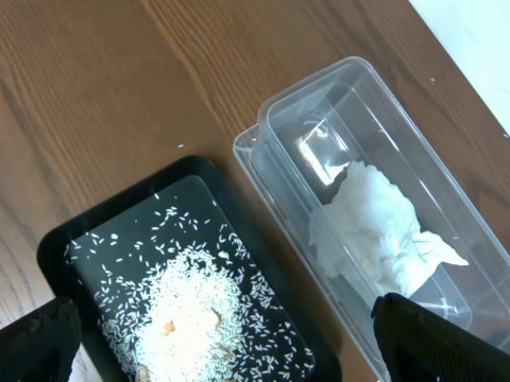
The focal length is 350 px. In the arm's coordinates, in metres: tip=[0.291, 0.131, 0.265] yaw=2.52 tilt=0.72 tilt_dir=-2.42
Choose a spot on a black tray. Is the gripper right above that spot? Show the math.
Black tray: pixel (63, 272)
Where the gripper would land: (171, 284)
Offset right in the picture ≈ -0.108 m
Offset up in the picture ≈ 0.011 m
Picture right, in the arm's axes = (cos(yaw), sin(yaw)) = (cos(2.52), sin(2.52)) = (-0.813, 0.582)
Picture up, in the arm's axes = (-sin(yaw), cos(yaw)) = (-0.582, -0.813)
Move = offset right × picture right + offset up × picture up = -0.108 × (-0.813, 0.582) + 0.011 × (-0.582, -0.813) = (0.081, -0.072) m
New position = tip + move = (0.291, 0.131) + (0.081, -0.072) = (0.372, 0.059) m
Distance to move = √(0.081² + (-0.072)²) = 0.108 m
Lined up (within 0.02 m)? 0.108 ≥ 0.02, so no
